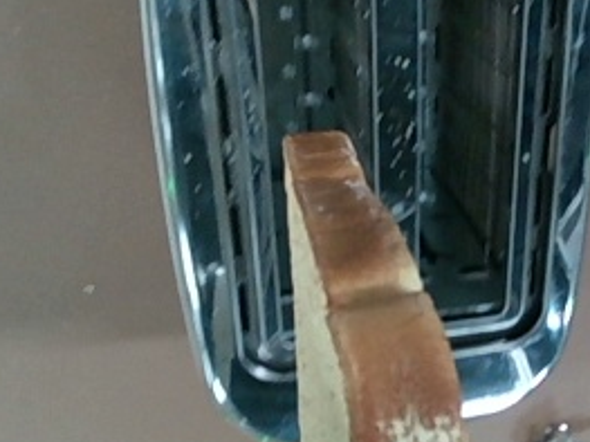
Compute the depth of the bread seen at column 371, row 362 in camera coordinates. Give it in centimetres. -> 13.7 cm
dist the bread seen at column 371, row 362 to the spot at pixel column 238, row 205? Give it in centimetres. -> 17.6 cm
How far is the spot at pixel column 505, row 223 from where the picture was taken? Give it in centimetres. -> 33.0 cm
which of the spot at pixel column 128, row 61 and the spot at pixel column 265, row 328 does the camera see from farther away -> The spot at pixel column 128, row 61
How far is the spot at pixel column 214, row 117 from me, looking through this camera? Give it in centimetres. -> 29.2 cm
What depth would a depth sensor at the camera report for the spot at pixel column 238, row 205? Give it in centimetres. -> 30.8 cm
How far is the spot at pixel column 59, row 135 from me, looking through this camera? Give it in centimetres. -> 47.5 cm
